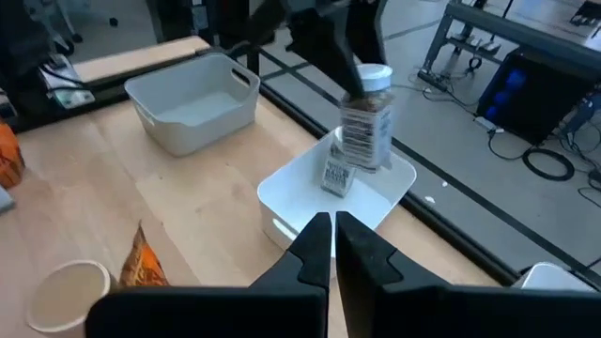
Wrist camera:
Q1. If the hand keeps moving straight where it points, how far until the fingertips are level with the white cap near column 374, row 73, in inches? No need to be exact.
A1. Looks like 8 in.

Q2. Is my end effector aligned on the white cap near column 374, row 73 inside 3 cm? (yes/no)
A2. No

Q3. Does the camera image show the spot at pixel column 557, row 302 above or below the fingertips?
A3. The spot at pixel column 557, row 302 appears below the fingertips in the camera image.

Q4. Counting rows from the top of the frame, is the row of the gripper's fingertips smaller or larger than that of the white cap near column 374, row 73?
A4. The row number is larger for the gripper's fingertips.

